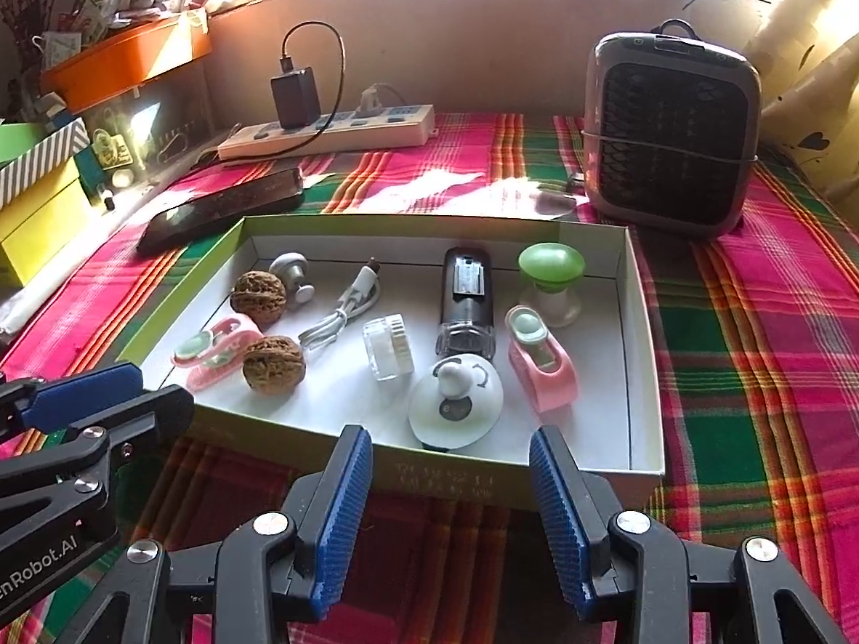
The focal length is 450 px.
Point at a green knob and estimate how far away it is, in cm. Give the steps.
Pixel: (552, 268)
Edge pixels: (520, 267), (584, 267)
Span in the image = 584 - 520 = 64 px
True span: about 3.1 cm
Distance from the camera = focal length * true span / span in the image = 450 * 3.1 / 64 = 21.8 cm
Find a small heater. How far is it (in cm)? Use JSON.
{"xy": [674, 107], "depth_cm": 22.3}
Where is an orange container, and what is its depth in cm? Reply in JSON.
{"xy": [144, 51], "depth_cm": 39.0}
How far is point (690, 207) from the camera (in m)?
0.255
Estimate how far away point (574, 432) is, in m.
0.177
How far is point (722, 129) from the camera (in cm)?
21.5
